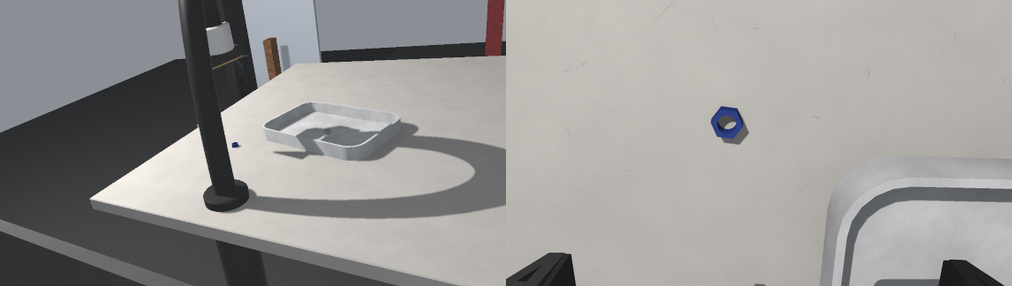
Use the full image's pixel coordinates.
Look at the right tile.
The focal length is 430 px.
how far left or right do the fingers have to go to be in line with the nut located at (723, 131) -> I'd say 0.020 meters left.
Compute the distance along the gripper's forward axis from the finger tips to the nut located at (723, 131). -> The nut located at (723, 131): 0.137 meters.
